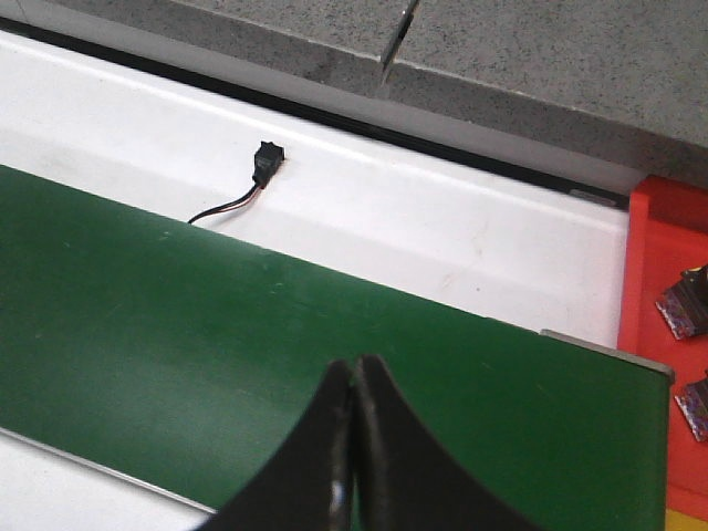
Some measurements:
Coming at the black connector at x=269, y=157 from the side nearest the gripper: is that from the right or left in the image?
right

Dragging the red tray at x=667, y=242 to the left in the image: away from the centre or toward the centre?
toward the centre

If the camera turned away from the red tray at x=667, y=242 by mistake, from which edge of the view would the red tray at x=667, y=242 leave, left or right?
right

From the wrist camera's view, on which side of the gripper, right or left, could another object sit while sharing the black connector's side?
left

